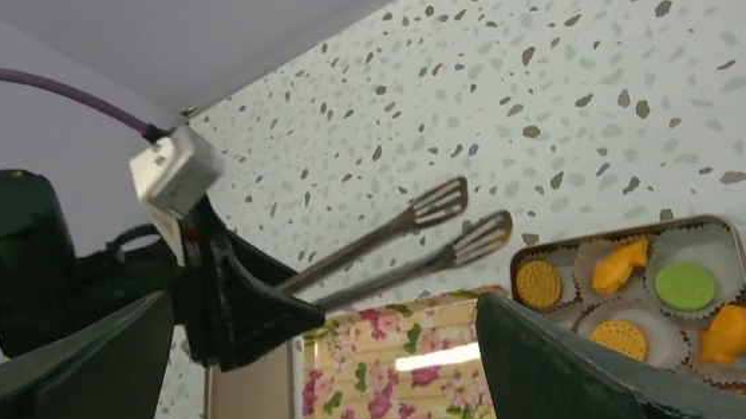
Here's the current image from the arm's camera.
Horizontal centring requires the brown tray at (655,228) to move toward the left.
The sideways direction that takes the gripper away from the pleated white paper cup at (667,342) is left.
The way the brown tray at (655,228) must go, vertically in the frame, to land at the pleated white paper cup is down.
